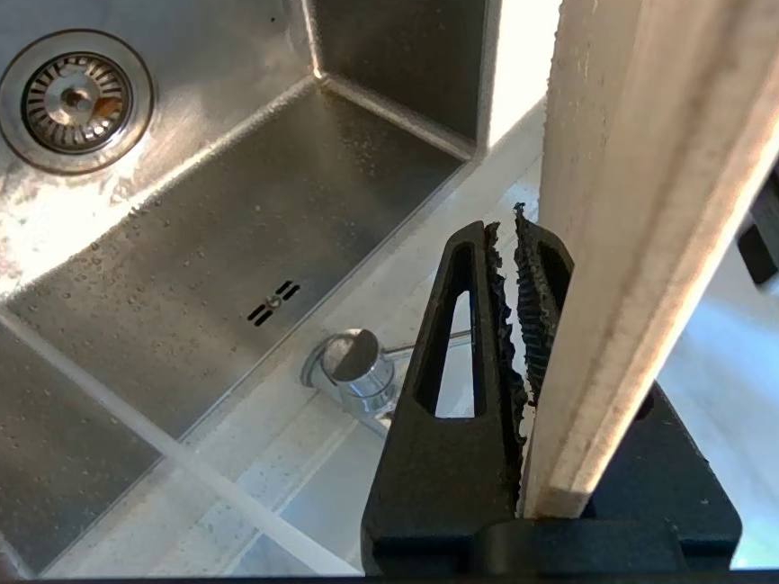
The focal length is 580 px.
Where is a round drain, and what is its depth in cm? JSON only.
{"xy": [75, 90], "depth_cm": 44.1}
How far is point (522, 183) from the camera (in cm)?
72.2
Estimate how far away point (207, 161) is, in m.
0.56
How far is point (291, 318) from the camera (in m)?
0.49
